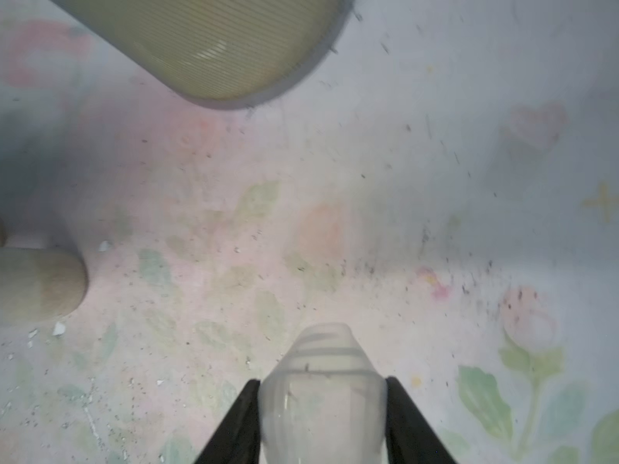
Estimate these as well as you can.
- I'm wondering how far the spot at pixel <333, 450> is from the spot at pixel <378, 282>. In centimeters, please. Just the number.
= 13.1
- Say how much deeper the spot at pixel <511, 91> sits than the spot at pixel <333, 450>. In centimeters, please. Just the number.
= 10.9
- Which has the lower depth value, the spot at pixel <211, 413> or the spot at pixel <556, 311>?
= spot at pixel <556, 311>
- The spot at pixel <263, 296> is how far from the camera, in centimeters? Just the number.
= 22.6
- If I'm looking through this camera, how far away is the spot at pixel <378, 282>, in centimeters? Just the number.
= 20.5
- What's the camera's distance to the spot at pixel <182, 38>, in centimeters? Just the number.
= 16.7
